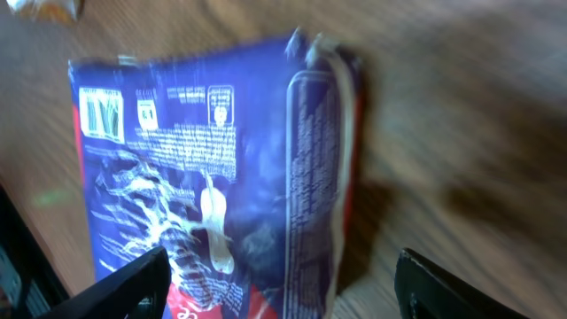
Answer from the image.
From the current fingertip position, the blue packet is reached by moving 2 cm to the left, 4 cm up and 1 cm forward.
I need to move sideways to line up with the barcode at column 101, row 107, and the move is 7 cm to the left.
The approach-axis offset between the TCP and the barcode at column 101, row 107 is 4 cm.
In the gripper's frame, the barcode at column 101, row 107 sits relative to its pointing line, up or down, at 4 cm up.
